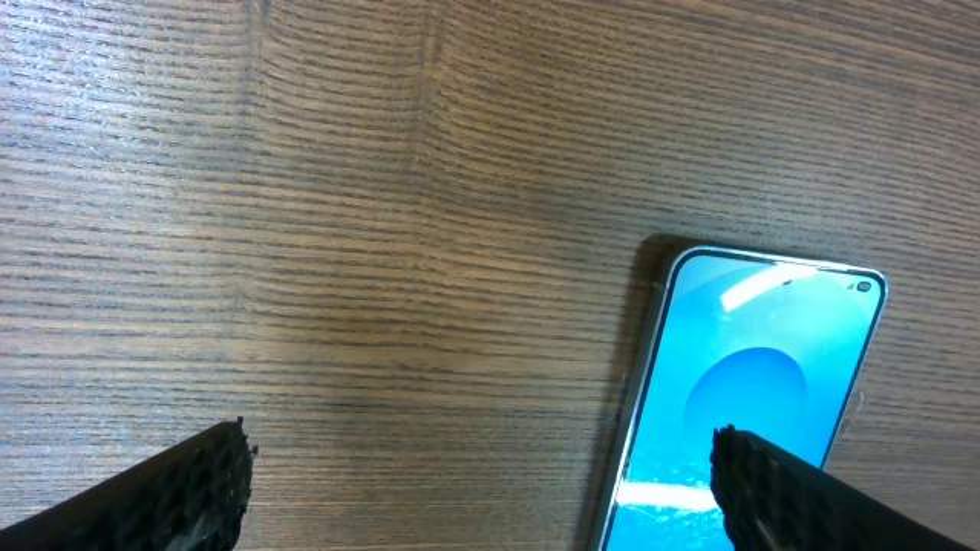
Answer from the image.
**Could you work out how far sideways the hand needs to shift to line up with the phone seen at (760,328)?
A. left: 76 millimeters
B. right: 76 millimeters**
B

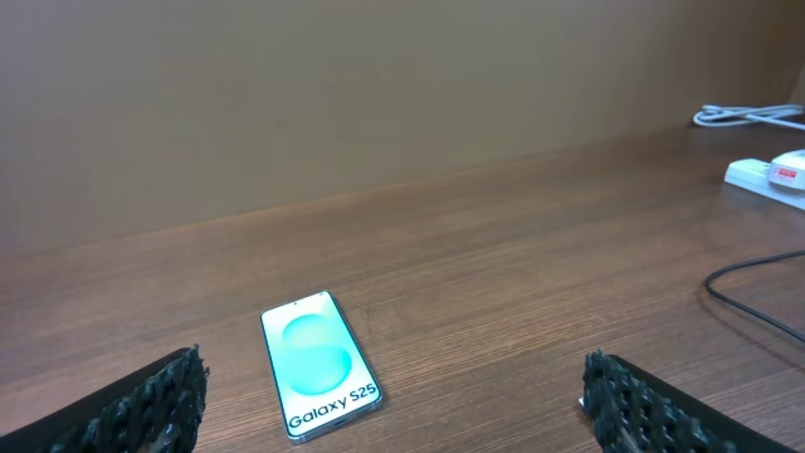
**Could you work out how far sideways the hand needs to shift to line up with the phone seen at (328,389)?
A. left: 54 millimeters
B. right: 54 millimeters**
A

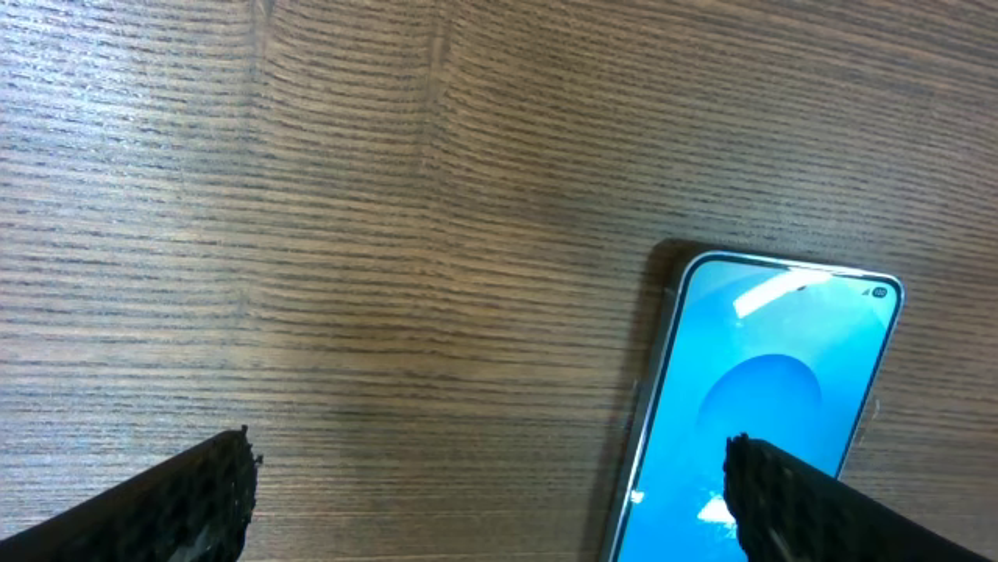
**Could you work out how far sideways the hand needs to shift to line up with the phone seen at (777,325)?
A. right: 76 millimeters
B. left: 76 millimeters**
A

